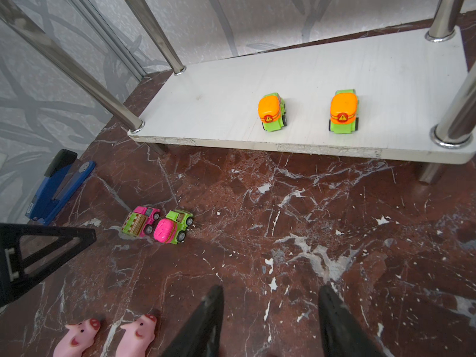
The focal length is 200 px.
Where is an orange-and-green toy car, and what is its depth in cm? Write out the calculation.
Position in the image: (344, 122)
Endpoints: (330, 111), (357, 111)
Size in pixels = 357 - 330 = 27 px
Physical size ≈ 2.5 cm
Distance = focal length · physical size / size in pixels = 200 · 2.5 / 27 = 18.5 cm
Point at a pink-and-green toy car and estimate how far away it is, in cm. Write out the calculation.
Position in the image: (173, 225)
Endpoints: (161, 220), (185, 232)
Size in pixels = √((185 - 161)² + (232 - 220)²) = 27 px
Physical size ≈ 3.8 cm
Distance = focal length · physical size / size in pixels = 200 · 3.8 / 27 = 28.1 cm
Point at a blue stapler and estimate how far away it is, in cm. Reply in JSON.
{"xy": [68, 171], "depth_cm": 47.2}
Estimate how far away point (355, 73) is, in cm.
27.1
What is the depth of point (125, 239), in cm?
33.8
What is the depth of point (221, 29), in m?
0.537
